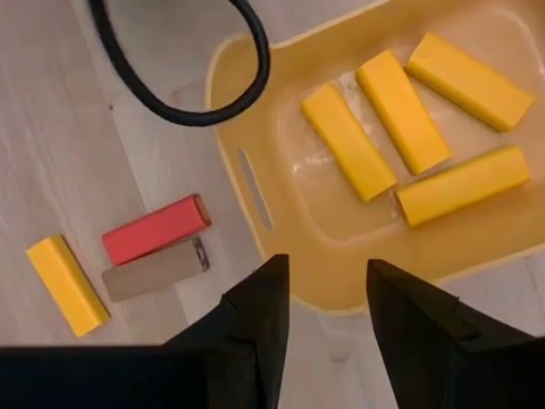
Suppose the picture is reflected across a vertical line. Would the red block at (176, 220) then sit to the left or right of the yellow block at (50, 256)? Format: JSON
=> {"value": "left"}
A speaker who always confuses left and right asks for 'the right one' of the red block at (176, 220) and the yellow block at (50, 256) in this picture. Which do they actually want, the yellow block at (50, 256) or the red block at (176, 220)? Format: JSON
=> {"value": "the yellow block"}
